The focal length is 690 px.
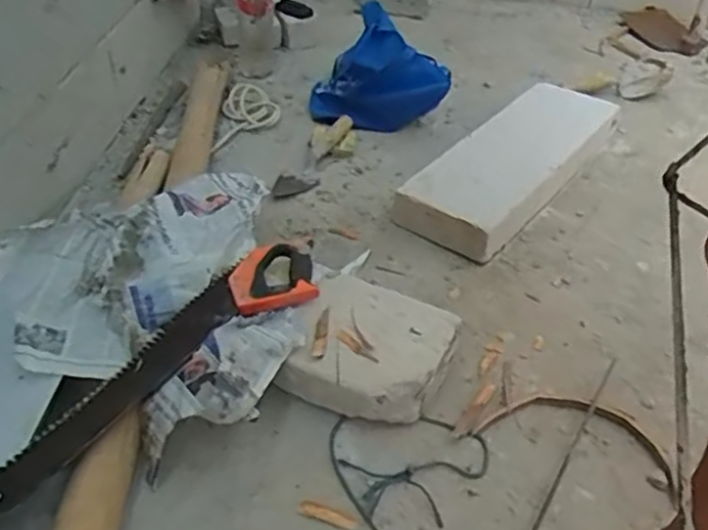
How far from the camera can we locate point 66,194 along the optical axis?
1.30 meters

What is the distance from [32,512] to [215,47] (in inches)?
59.33

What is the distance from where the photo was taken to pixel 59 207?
1.28 m

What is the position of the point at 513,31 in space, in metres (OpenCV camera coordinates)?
(0.517, -0.757, 2.226)

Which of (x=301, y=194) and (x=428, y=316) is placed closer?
(x=428, y=316)

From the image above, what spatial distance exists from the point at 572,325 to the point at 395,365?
0.36 meters

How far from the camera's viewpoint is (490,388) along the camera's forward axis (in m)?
1.03

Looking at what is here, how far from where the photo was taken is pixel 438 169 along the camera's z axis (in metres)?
1.33

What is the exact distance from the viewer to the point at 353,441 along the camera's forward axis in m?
0.95

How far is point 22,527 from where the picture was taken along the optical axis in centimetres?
81.8

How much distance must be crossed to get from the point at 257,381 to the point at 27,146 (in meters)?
0.62

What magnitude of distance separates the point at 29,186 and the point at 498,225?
82.4 centimetres

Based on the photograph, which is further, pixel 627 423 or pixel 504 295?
pixel 504 295

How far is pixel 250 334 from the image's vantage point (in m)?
0.91

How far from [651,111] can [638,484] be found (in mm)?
1115

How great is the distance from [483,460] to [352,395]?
0.663 feet

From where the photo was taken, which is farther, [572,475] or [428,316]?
[428,316]

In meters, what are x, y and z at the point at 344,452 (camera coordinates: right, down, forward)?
(-0.013, 0.256, 0.938)

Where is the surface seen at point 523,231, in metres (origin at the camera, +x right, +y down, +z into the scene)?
(0.324, -0.065, 1.314)

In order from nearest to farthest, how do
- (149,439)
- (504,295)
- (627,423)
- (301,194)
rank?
1. (149,439)
2. (627,423)
3. (504,295)
4. (301,194)

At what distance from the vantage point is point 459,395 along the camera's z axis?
1012 mm

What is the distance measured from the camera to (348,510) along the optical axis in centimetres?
87.9

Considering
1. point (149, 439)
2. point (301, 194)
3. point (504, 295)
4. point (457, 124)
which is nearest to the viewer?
point (149, 439)
